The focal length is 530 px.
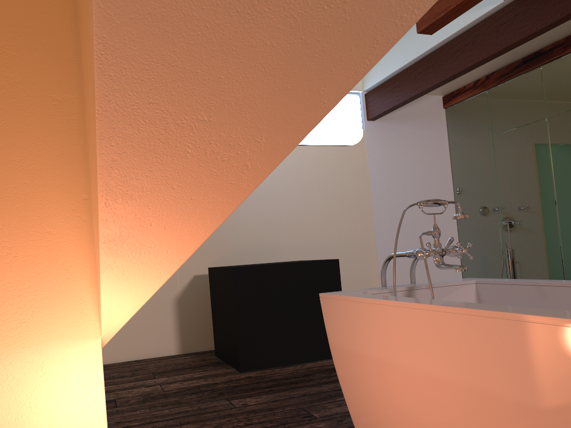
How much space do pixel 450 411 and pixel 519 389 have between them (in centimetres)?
30

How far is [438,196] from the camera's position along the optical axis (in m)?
5.89

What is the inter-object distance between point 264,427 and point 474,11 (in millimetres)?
3439

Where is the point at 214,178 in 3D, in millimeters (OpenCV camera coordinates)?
(-154, -77, 1146)

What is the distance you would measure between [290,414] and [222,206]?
1.83 meters

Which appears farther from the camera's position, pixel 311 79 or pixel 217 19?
pixel 311 79

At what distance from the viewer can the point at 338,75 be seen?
0.99 meters

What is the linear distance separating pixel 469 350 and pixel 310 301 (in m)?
2.67

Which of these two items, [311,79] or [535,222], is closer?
[311,79]

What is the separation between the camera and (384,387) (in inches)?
71.2

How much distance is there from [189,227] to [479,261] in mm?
4932

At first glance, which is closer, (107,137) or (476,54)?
(107,137)

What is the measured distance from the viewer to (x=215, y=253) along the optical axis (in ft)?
16.1

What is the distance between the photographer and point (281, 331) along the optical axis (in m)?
3.91

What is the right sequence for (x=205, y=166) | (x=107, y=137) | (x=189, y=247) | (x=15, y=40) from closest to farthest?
(x=107, y=137) < (x=205, y=166) < (x=189, y=247) < (x=15, y=40)

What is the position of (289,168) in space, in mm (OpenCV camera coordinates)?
(36, -450, 5290)

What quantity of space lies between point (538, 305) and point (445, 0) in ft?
5.58

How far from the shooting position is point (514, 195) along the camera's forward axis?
5.12 metres

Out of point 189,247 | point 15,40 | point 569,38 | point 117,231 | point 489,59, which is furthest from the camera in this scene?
point 569,38

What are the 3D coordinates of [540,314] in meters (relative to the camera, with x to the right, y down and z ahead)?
(0.57, 0.23, 1.17)

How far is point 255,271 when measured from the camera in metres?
3.88

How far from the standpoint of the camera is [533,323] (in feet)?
3.83

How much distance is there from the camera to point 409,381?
65.1 inches
